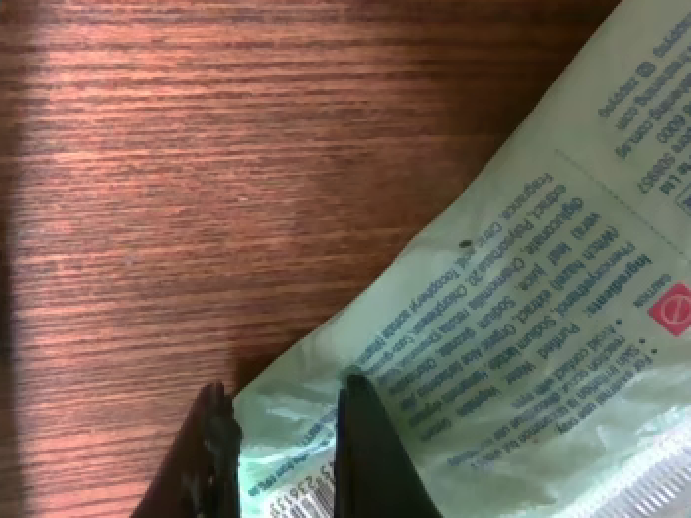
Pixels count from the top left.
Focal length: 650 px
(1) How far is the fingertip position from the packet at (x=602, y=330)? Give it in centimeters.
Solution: 4.5
